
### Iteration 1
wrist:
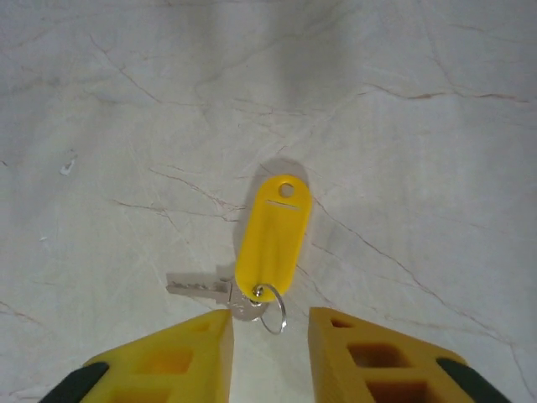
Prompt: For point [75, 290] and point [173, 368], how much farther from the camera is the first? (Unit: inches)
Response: 2.8 in

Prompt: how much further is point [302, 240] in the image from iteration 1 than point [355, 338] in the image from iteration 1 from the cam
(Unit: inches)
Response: 2.1 in


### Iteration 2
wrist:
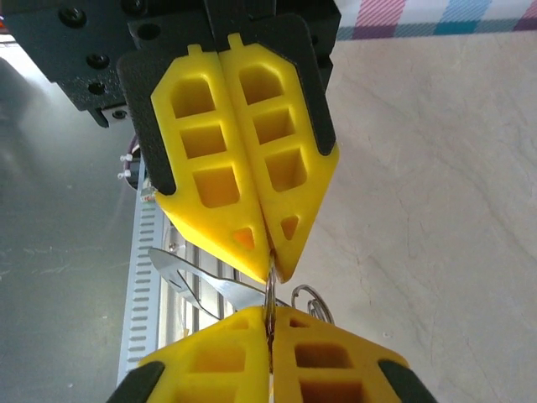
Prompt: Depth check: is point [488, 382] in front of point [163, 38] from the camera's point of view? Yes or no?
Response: no


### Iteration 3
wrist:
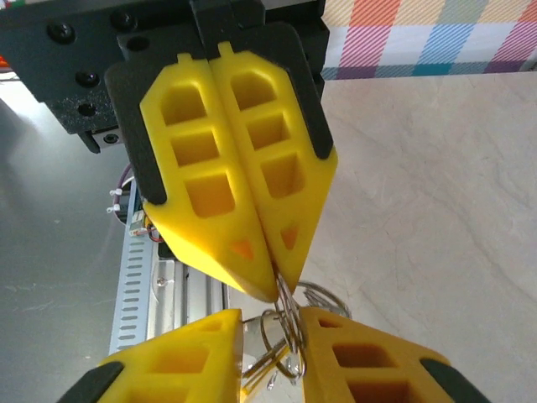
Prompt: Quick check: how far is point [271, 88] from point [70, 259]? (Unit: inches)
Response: 17.3 in

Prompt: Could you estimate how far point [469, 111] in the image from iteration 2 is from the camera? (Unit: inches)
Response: 21.1 in

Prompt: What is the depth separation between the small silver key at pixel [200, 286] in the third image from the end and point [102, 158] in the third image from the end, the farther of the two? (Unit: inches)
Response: 0.9 in

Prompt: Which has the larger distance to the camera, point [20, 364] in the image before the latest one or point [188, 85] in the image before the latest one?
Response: point [20, 364] in the image before the latest one

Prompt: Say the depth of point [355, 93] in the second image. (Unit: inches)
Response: 21.7 in

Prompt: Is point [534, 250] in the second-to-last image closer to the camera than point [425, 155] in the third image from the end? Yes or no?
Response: no

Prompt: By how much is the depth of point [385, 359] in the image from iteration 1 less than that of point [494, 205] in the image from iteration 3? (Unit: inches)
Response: 16.7 in

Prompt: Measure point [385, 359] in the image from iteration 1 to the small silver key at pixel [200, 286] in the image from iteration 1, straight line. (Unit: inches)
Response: 3.1 in

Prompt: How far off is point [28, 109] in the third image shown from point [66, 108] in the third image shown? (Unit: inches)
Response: 23.7 in

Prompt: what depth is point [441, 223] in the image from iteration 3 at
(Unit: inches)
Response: 18.8 in

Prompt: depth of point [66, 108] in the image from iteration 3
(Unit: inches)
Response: 4.2 in

